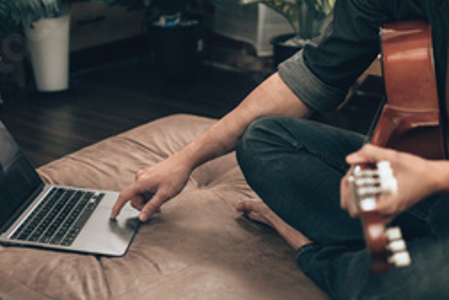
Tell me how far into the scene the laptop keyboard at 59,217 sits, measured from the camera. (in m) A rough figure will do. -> 2.4
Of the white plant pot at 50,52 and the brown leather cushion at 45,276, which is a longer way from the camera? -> white plant pot
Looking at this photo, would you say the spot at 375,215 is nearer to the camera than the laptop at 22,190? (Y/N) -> Y
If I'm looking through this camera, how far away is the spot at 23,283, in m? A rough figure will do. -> 2.2
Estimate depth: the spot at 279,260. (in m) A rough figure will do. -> 2.2
